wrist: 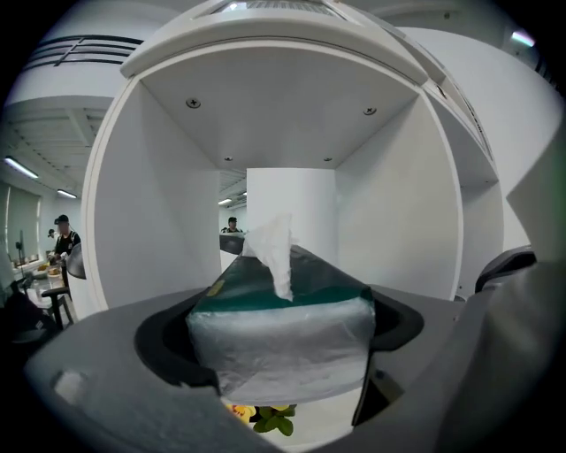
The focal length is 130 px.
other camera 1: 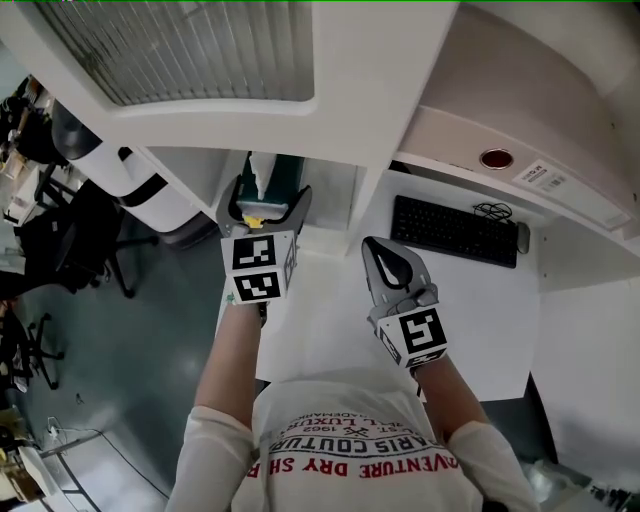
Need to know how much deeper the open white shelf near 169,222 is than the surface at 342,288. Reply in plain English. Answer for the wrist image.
4.5cm farther.
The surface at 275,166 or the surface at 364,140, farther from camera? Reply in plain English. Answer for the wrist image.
My answer is the surface at 275,166.
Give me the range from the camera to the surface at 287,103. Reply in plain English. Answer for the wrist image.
About 10.8cm from the camera.
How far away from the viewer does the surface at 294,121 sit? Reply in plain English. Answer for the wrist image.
13.6cm or so.
